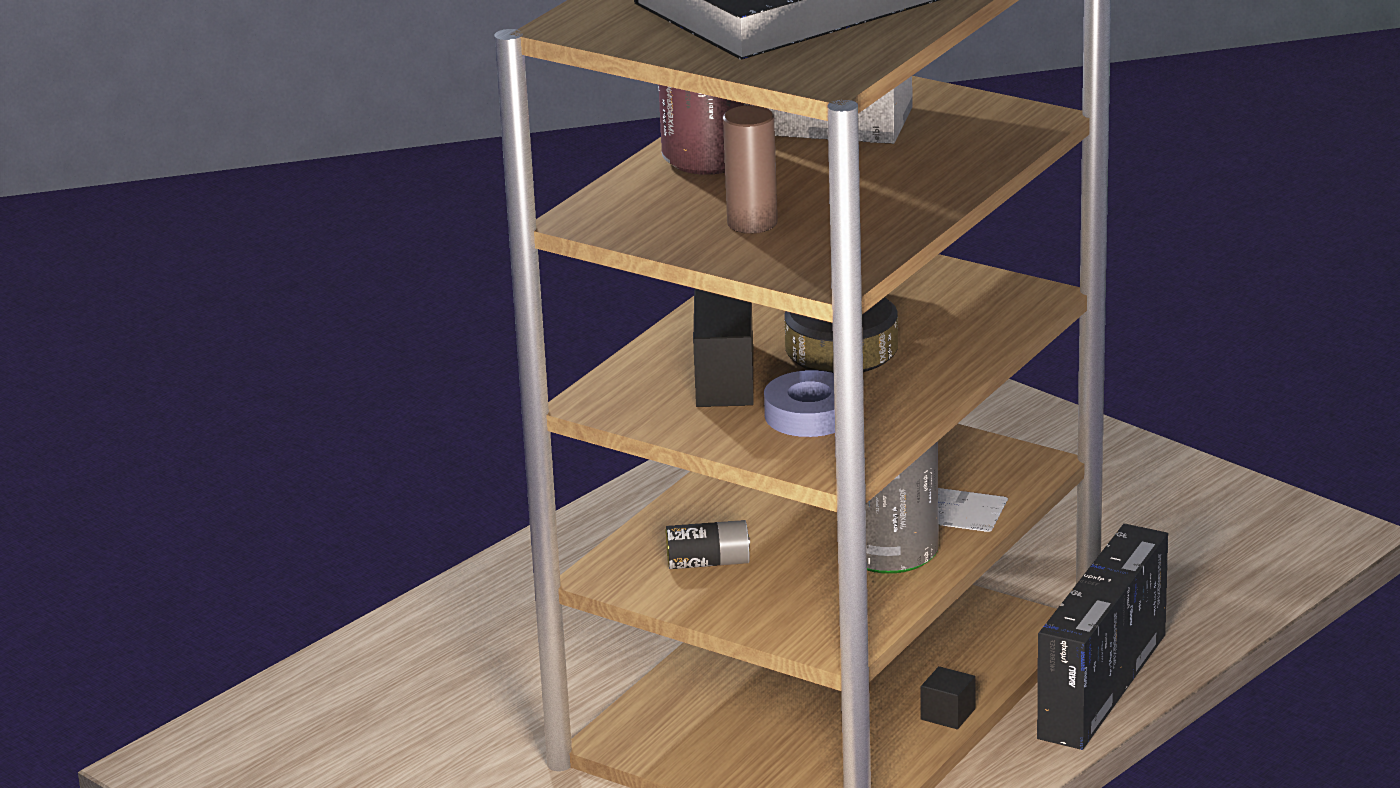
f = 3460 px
**What's the depth of the battery at x=707, y=544 in this frame?**
Roughly 2.60m.

**I need to know if the spot at pixel x=938, y=420 is closer than 1m to the camera. Yes or no?**
No.

**Compared to the cylinder at x=750, y=169, how much farther from the lens is the spot at pixel x=33, y=525?**
Roughly 2.45m.

**Compute the norm of the vector from the battery at x=707, y=544 to the cylinder at x=750, y=169.**
Roughly 0.33m.

**How far back from the lens is the box at x=1101, y=636?**
Roughly 2.66m.

**What distance separates the box at x=1101, y=636 from the spot at pixel x=667, y=213?**
Roughly 0.49m.

**How far from the camera would you say the spot at pixel x=717, y=667 is?**
Roughly 2.77m.

